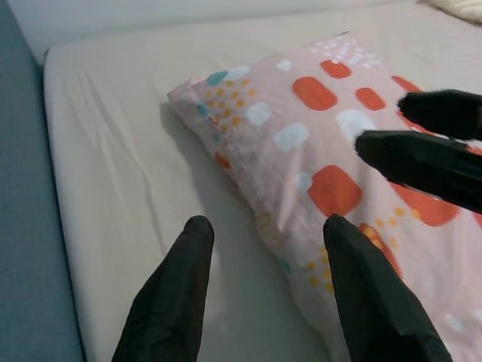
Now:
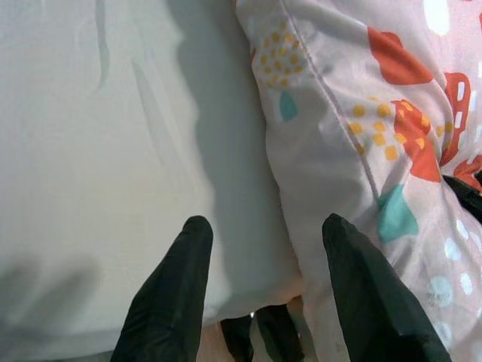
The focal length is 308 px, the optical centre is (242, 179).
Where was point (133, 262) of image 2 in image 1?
out of view
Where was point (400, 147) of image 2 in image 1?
hidden
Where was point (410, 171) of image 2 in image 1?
hidden
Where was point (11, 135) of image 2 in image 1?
hidden
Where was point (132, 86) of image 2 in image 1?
hidden
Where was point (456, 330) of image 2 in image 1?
out of view
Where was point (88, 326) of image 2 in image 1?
out of view
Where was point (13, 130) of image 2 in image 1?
hidden
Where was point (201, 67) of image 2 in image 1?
[228, 237]
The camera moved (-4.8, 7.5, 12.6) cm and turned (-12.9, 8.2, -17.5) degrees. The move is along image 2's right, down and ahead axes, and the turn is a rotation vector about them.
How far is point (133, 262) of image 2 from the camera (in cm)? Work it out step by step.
Same point in image 1: out of view, so can't triangulate
Estimated depth: about 22.7 cm
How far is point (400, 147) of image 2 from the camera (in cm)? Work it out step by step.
Same point in image 1: hidden, so can't triangulate
Estimated depth: about 19.4 cm
